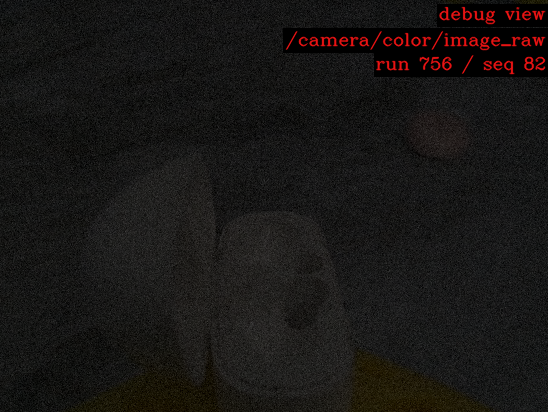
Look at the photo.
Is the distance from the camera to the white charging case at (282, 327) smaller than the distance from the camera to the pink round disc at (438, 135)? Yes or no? Yes.
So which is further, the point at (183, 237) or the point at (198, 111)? point at (198, 111)
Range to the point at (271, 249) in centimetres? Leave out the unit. 8.9
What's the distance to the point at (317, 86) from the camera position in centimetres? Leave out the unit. 43.6
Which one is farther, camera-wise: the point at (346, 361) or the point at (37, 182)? point at (37, 182)
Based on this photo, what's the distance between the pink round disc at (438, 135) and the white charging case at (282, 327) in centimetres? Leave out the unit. 32.1
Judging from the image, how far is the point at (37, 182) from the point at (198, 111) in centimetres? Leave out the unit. 14.0
